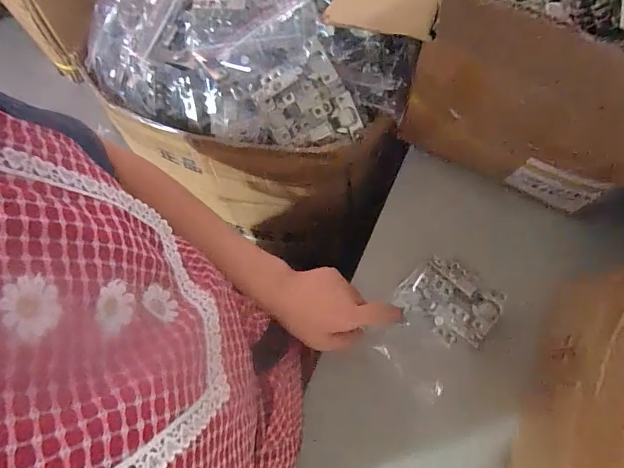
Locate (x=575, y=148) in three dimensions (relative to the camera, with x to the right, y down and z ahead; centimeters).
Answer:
(27.8, -9.1, 42.6)

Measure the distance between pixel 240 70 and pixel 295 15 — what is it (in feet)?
0.316

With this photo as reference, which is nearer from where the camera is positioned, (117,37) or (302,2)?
(302,2)

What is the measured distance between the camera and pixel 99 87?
1.845 feet

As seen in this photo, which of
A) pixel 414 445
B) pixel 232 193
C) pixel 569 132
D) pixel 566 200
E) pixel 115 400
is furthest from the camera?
pixel 232 193

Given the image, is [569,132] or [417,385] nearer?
[569,132]

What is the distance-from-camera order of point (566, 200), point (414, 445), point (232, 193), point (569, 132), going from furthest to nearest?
1. point (232, 193)
2. point (566, 200)
3. point (414, 445)
4. point (569, 132)

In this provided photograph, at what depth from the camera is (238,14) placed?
0.509m

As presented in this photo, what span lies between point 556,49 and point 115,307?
39.6 cm

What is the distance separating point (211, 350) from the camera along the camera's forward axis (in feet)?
0.867

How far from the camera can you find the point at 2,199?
0.653 feet

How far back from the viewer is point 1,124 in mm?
220

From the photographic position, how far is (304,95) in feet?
1.690

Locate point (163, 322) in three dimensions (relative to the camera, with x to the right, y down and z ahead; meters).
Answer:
(-0.092, 0.055, 0.249)

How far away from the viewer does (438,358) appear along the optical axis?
48.8 cm

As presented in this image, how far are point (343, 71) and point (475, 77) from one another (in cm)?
17.4

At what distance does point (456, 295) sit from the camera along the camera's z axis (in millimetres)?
511

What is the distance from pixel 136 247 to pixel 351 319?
261mm

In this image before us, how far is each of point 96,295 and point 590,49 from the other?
0.409 meters

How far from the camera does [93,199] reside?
24.4 centimetres

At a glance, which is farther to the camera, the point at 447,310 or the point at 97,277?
the point at 447,310

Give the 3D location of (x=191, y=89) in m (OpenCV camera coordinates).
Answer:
(-0.158, -0.188, 0.525)

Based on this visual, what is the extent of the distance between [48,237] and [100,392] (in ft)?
0.272
